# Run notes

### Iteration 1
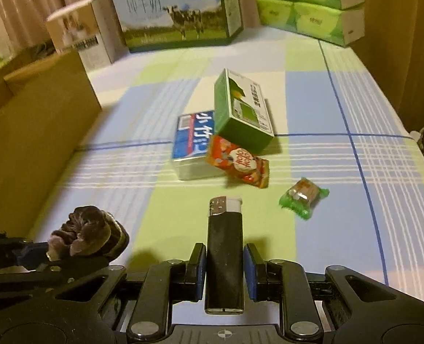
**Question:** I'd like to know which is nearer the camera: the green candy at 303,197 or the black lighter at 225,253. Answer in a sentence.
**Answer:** Looking at the green candy at 303,197 and the black lighter at 225,253, the camera sits closer to the black lighter.

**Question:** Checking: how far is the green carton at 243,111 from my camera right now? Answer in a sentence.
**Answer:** The range from the camera to the green carton at 243,111 is 11 in.

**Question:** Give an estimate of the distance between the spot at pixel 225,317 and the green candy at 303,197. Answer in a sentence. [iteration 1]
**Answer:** The straight-line distance between the spot at pixel 225,317 and the green candy at 303,197 is 5 in.


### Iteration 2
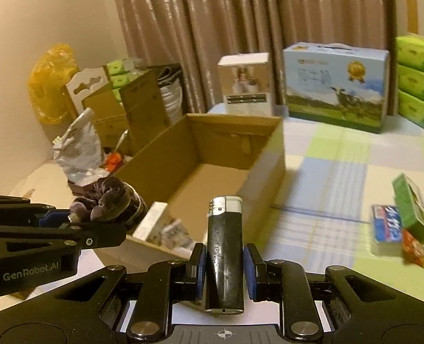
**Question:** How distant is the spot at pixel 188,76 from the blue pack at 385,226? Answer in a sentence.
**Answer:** From the blue pack at 385,226 to the spot at pixel 188,76 it is 65 in.


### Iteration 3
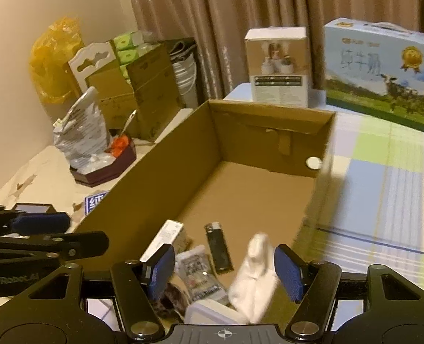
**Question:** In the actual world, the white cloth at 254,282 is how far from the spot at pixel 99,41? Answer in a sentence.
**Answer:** The white cloth at 254,282 and the spot at pixel 99,41 sit about 73 in from each other.

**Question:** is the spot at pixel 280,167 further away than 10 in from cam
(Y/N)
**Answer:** Y

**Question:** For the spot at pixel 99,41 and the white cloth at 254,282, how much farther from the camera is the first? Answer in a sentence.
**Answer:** Taking the white cloth at 254,282 as the reference, the spot at pixel 99,41 is farther away by 52 in.


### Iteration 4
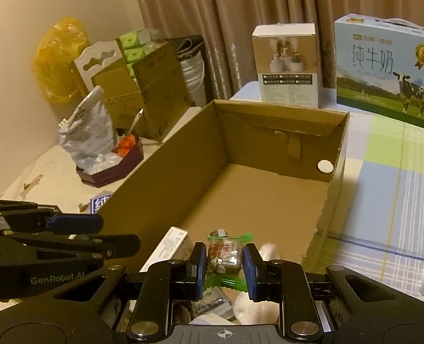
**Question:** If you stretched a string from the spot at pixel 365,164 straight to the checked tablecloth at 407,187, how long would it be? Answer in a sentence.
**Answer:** A straight line from the spot at pixel 365,164 to the checked tablecloth at 407,187 would be 3 in long.

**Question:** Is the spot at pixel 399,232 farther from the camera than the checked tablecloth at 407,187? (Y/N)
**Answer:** N

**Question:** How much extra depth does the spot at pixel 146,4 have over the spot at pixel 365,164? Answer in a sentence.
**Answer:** The distance from the camera to the spot at pixel 146,4 minus the distance to the spot at pixel 365,164 comes out to 46 in.

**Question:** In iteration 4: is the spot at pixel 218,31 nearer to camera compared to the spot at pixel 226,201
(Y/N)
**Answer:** N

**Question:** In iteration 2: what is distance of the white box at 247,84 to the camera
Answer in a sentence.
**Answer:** In camera coordinates, the white box at 247,84 has a depth of 28 in.


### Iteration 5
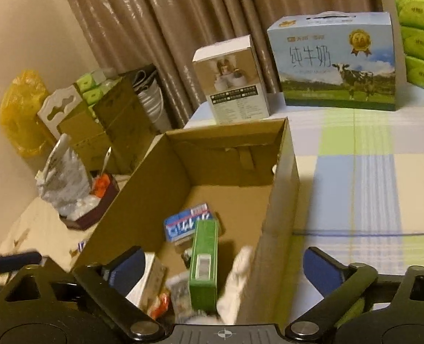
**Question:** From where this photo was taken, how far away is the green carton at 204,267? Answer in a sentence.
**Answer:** From the viewpoint of this photo, the green carton at 204,267 is 12 in away.

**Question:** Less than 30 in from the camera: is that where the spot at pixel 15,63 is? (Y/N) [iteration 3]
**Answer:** N

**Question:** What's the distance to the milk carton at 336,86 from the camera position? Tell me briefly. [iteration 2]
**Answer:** The milk carton at 336,86 sits 24 in from the camera.

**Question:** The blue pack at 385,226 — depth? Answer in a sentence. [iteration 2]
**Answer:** Seen from the camera, the blue pack at 385,226 lies at a depth of 14 in.

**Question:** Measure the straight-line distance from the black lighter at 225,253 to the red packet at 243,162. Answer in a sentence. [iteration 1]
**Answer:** A string stretched from the black lighter at 225,253 to the red packet at 243,162 would measure 6 in.

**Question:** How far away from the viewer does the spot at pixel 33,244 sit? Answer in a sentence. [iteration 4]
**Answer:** The estimated depth of the spot at pixel 33,244 from the camera is 5 in.

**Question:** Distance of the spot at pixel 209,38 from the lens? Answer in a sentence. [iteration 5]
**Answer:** Along the camera's viewing axis, the spot at pixel 209,38 is 57 in out.

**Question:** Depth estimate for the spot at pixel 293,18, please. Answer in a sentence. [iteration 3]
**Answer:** From where the picture was taken, the spot at pixel 293,18 is about 49 in away.

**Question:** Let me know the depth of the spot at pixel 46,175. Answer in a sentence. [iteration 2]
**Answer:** The spot at pixel 46,175 has a depth from the camera of 56 in.

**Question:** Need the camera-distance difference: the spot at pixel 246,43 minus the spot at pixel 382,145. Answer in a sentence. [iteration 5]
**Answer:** The spot at pixel 246,43 is more remote from the camera than the spot at pixel 382,145 by 5 in.

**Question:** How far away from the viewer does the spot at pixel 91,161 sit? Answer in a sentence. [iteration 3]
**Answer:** From where the picture was taken, the spot at pixel 91,161 is about 41 in away.

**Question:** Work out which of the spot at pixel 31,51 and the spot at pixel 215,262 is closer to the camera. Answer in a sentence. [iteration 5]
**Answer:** The spot at pixel 31,51 and the spot at pixel 215,262 differ in depth, and the closer of them is the spot at pixel 215,262.

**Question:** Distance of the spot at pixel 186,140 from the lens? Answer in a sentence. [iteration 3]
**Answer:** The distance between the lens and the spot at pixel 186,140 is 16 in.

